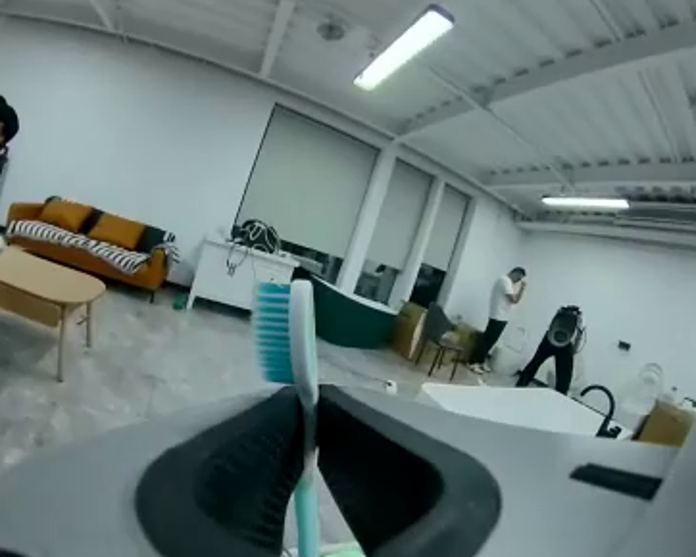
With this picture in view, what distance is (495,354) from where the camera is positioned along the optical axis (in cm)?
466.8

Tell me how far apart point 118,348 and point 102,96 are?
296.0cm

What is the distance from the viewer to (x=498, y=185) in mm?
4113

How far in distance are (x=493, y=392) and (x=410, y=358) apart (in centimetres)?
208.9

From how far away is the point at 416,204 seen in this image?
4335 millimetres

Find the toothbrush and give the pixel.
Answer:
[298, 342]

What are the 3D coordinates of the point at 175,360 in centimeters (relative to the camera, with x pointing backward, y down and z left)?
(-178.4, 59.6, 117.1)

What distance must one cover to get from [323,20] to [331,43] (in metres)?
0.428

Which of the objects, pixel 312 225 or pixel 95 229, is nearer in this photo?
pixel 95 229

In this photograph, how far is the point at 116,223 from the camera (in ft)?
8.208

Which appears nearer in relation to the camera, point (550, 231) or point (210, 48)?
point (210, 48)

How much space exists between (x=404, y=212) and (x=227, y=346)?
3.140 meters

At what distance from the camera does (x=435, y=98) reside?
9.132 ft

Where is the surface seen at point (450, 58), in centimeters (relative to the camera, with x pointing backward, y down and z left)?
(-205.7, -185.3, -94.5)

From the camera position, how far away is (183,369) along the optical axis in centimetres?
171.7

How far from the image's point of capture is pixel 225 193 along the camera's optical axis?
316.0 cm

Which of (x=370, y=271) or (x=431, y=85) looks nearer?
(x=431, y=85)

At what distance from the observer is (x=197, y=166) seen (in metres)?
2.940
